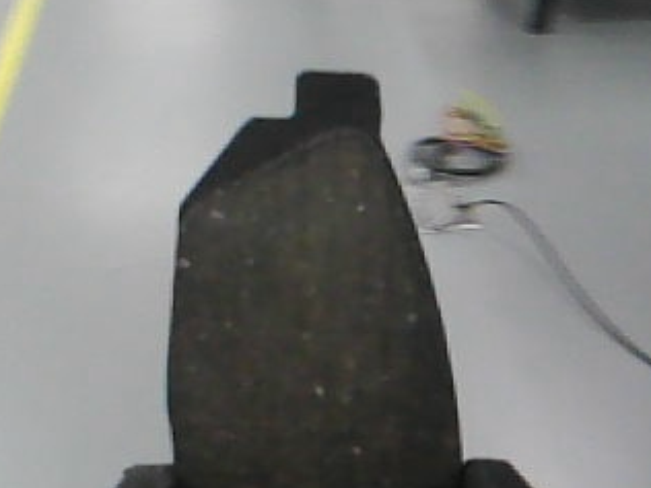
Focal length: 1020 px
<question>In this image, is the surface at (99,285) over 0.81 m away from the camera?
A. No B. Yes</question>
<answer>B. Yes</answer>
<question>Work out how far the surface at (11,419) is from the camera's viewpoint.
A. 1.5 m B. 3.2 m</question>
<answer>A. 1.5 m</answer>
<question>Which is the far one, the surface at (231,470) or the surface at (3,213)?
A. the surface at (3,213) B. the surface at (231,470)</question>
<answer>A. the surface at (3,213)</answer>
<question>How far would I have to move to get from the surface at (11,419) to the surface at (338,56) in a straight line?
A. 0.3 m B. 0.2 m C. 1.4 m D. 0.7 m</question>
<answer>C. 1.4 m</answer>
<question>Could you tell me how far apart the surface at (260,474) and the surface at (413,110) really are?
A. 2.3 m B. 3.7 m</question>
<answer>A. 2.3 m</answer>
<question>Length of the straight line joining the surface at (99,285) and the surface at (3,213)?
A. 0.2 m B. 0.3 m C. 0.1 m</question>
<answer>B. 0.3 m</answer>
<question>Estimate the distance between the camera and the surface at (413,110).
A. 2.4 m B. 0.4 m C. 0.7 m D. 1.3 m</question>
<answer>A. 2.4 m</answer>
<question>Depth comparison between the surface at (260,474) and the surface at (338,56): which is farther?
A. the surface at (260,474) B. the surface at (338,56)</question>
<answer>B. the surface at (338,56)</answer>
